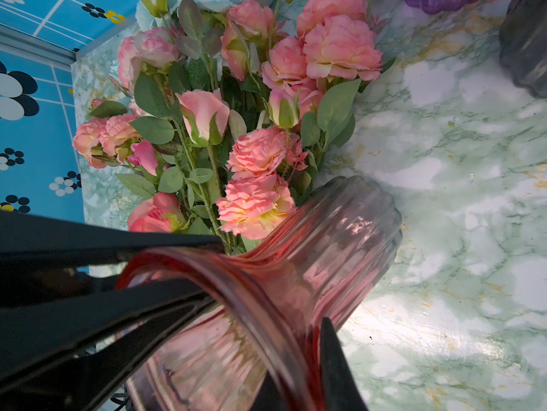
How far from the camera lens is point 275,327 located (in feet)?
0.257

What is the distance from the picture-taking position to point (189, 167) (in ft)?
0.992

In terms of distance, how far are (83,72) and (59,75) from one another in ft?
0.447

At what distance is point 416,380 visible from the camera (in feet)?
0.774

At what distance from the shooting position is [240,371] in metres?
0.139

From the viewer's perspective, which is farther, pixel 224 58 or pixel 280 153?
pixel 224 58

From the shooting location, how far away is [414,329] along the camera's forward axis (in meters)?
0.234

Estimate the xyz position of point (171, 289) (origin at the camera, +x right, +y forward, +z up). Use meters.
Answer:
(-0.037, 0.090, -0.029)

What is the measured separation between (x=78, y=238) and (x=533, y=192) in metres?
0.308

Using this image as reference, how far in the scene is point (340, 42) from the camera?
0.185 meters

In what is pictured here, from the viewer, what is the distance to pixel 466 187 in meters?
0.201

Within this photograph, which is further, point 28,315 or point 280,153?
point 280,153

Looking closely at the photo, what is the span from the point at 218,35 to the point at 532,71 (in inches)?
11.21

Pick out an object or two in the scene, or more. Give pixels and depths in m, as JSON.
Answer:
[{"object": "flowers", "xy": [258, 160], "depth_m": 0.215}]

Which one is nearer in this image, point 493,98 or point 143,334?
point 143,334

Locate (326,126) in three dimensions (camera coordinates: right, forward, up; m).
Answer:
(0.049, 0.201, 0.066)

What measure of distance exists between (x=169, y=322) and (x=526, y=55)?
0.905 feet

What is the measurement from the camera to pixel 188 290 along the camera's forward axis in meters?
0.093
